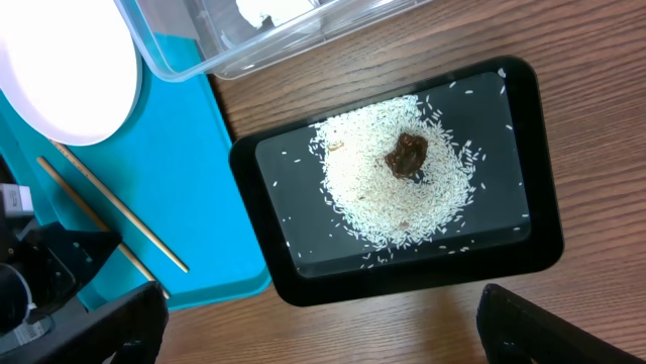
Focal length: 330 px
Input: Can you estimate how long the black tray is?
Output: 0.277 metres
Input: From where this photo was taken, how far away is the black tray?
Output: 0.319 metres
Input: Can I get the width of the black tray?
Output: 0.194 metres
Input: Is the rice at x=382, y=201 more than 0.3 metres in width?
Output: No
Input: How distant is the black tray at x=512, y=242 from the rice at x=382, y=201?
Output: 0.132 metres
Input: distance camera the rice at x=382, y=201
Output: 0.333 metres
